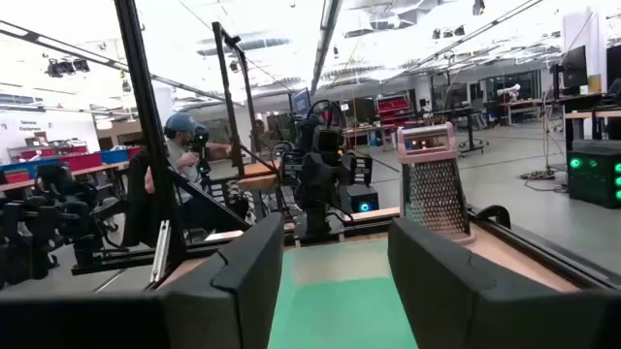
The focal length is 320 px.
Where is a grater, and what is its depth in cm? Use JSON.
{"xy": [432, 193], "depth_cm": 64.7}
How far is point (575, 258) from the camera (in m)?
2.041
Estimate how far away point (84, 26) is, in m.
3.690
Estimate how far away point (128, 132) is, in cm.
501.2
